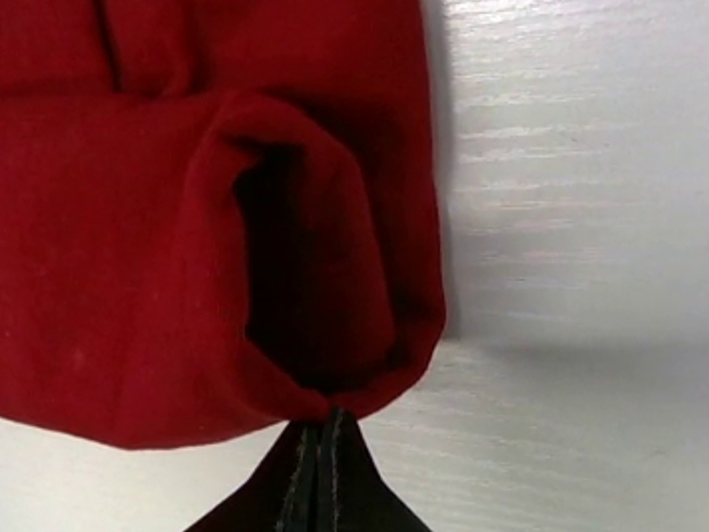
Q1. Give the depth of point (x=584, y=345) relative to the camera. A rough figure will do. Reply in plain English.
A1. Looks like 16 centimetres.

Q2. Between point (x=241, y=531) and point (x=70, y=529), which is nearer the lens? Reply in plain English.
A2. It's point (x=241, y=531).

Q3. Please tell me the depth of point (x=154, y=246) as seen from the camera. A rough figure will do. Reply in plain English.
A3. I'd estimate 17 centimetres.

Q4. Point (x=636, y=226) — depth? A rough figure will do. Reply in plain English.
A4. 15 centimetres or so.

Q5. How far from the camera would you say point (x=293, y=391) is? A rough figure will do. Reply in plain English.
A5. It's 15 centimetres away.

